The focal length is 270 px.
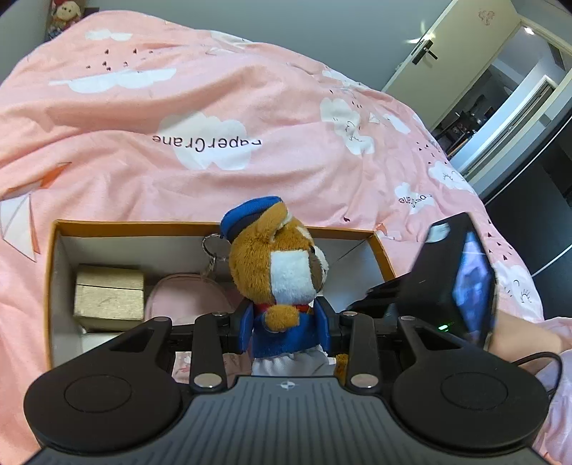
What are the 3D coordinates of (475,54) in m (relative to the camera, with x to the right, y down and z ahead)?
(1.588, -1.552, 1.400)

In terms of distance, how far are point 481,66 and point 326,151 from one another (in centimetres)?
238.4

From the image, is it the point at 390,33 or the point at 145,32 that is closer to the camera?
the point at 145,32

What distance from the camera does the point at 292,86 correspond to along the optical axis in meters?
0.452

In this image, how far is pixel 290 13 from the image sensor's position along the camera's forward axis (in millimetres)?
1291

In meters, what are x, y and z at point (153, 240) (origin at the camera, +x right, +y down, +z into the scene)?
(-0.095, 0.001, 0.174)

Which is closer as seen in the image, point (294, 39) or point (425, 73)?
point (294, 39)

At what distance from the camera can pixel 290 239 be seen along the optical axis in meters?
0.142

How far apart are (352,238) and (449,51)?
7.321ft

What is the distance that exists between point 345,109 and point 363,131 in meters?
0.132

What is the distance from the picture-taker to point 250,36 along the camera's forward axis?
140.1 cm

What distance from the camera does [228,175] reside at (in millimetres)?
361

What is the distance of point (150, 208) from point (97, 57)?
46.0 centimetres

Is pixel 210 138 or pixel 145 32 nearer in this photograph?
pixel 210 138

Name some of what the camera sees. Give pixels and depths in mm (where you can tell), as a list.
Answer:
- pale pink pouch [186, 300]: 221 mm
- gold gift box [109, 297]: 167 mm
- orange-rimmed box [215, 226]
- plush bear [275, 272]: 132 mm
- pink cloud-print quilt [222, 107]: 394 mm

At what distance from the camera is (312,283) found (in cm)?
13.7

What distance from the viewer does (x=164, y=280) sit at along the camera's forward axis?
0.224 m

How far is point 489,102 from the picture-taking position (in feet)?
10.643
